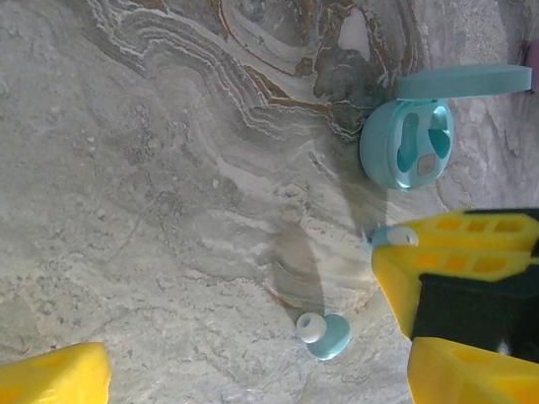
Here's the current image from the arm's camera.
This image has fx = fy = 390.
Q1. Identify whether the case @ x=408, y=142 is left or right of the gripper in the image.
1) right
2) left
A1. 1

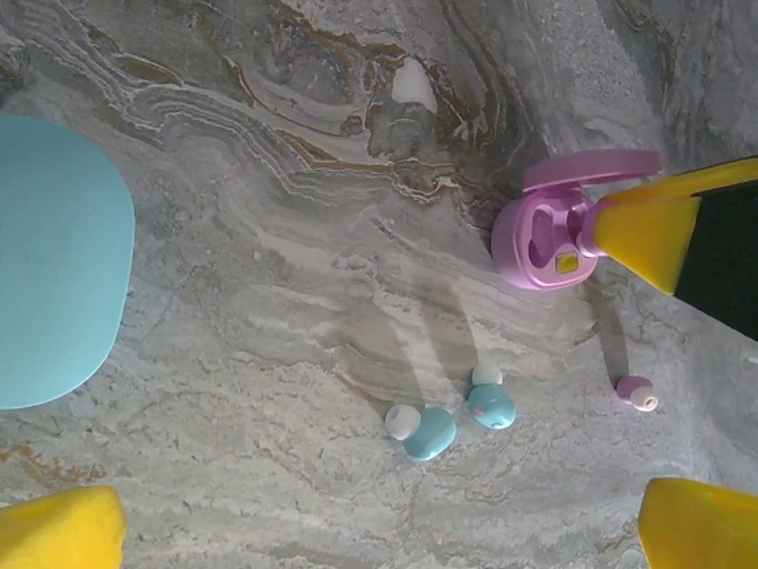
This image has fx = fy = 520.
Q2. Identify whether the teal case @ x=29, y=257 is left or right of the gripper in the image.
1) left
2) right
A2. 1

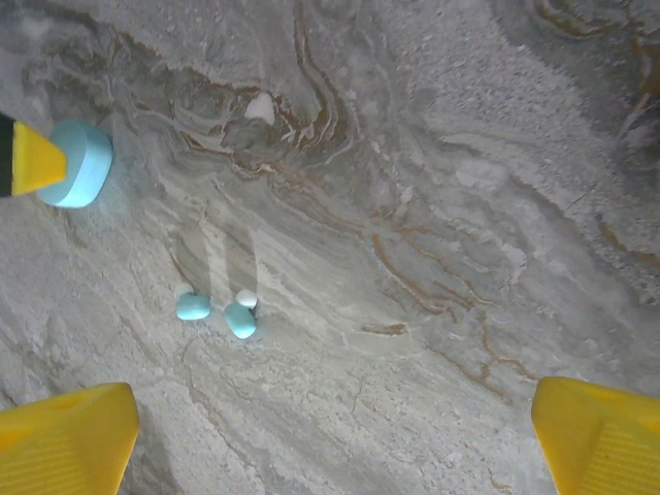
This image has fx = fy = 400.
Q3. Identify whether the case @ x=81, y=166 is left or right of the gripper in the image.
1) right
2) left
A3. 2

